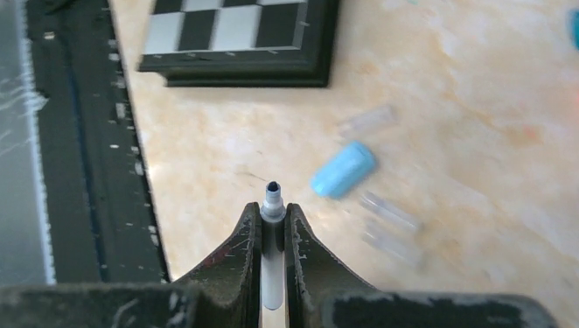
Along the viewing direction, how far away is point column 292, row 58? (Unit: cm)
I'd say 26.1 cm.

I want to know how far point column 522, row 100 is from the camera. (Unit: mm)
Looks like 239 mm.

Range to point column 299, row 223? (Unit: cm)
Approximately 11.8 cm.

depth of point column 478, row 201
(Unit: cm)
Estimated at 23.8 cm.

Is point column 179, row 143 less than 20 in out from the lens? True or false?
true

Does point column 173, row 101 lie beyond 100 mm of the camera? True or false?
true

